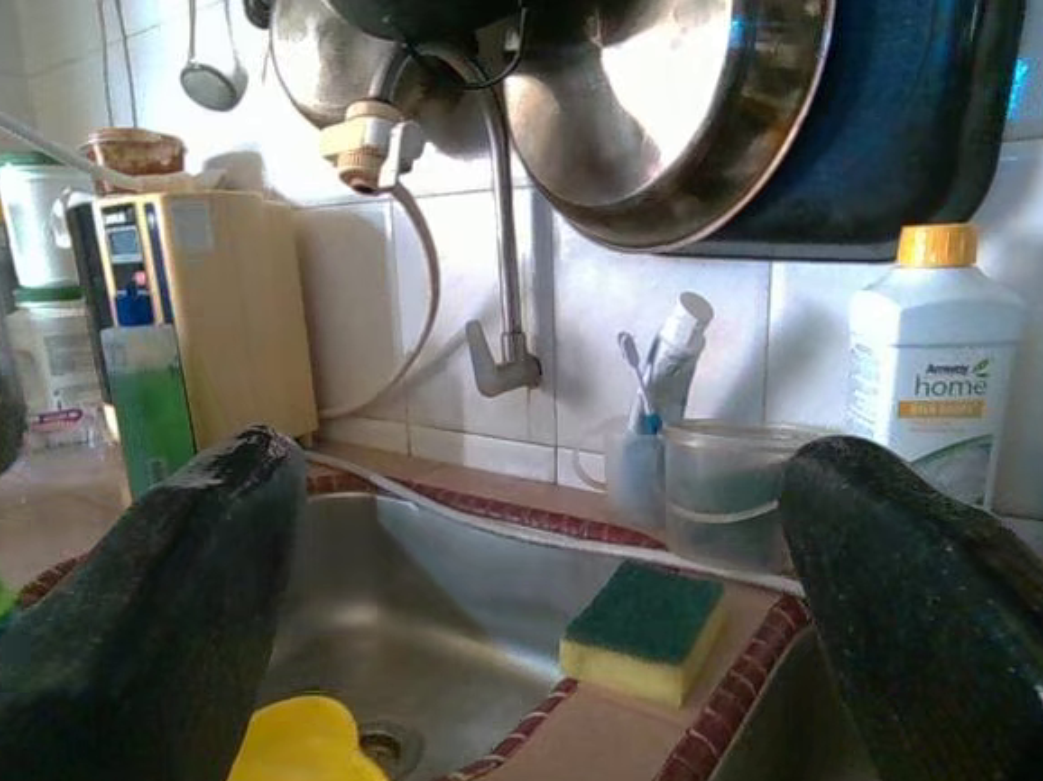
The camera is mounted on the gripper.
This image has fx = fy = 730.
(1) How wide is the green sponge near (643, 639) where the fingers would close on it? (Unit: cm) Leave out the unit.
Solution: 7.0
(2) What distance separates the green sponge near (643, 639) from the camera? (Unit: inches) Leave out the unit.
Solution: 14.8
